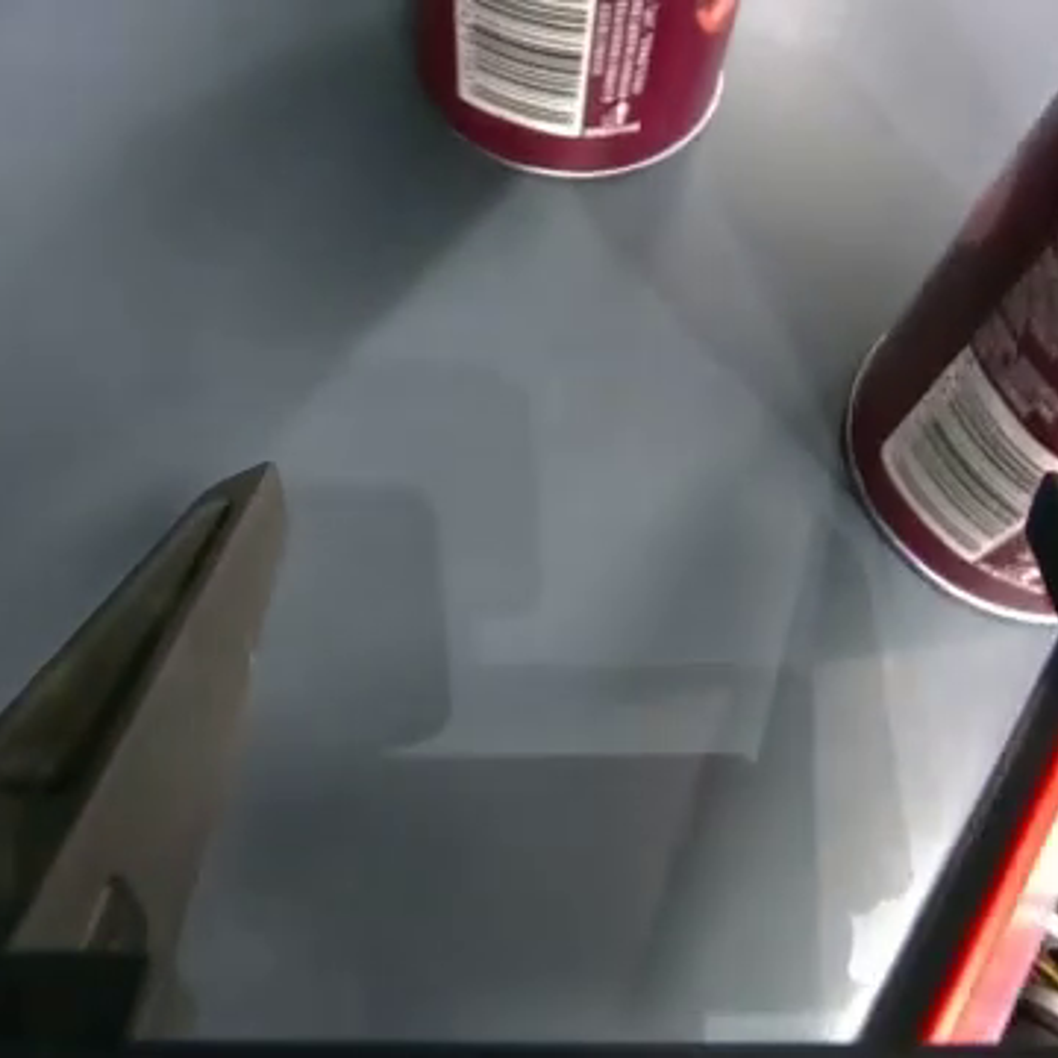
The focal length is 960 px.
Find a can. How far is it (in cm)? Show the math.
Pixel: (577, 83)
Edges: (427, 88), (721, 88)
Size in pixels = 721 − 427 = 294 px
Physical size ≈ 5.9 cm
Depth = focal length × physical size ÷ size in pixels = 960 × 5.9 ÷ 294 = 19.3 cm
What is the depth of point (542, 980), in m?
0.141
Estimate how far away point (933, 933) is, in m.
0.150
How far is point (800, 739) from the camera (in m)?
0.156
